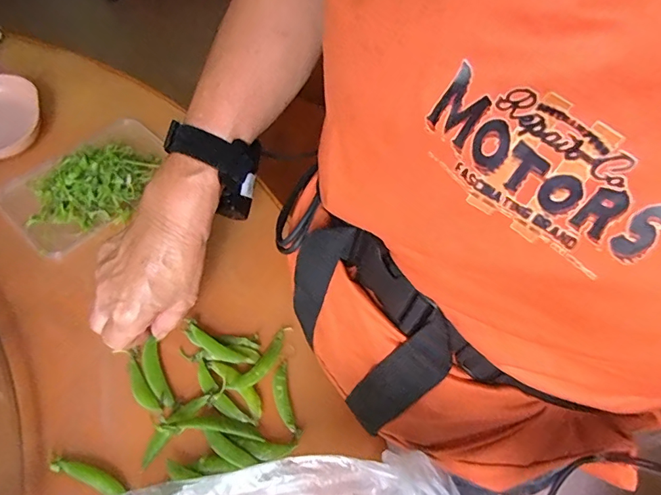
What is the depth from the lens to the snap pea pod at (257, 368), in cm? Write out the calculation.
Opposite edges: (286, 328), (224, 390)
Real size parallel to the image plane ≈ 7.4 cm
Size in pixels = √((286 - 224)² + (390 - 328)²) = 88 px
Focal length ≈ 460 px
Depth = focal length × real size / size in pixels = 460 × 7.4 / 88 = 38.7 cm
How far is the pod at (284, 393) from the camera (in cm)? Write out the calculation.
Opposite edges: (282, 361), (293, 433)
Real size parallel to the image plane ≈ 6.1 cm
Size in pixels = √((293 - 282)² + (433 - 361)²) = 73 px
Depth = focal length × real size / size in pixels = 460 × 6.1 / 73 = 38.4 cm
